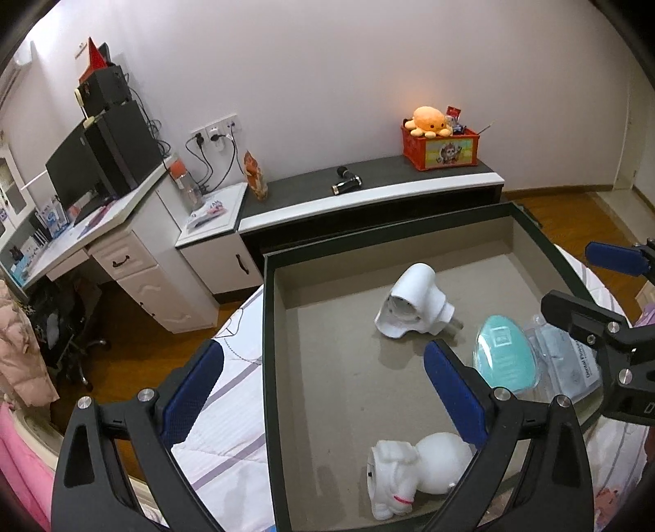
Which is farther from the spot the photo was taken from, the point at (x=207, y=415) or the point at (x=281, y=163)?
(A) the point at (x=281, y=163)
(B) the point at (x=207, y=415)
(A)

Checking: how far is the point at (x=513, y=415) from the orange plush octopus @ (x=429, y=121)?
(A) 323.9 cm
(B) 107.8 cm
(C) 186.9 cm
(B)

The orange plush octopus @ (x=429, y=121): less than 200 cm from camera?
(A) No
(B) Yes
(B)

At what distance from the camera does the point at (x=378, y=181) appear?
(A) 96.9 cm
(B) 179.1 cm
(A)

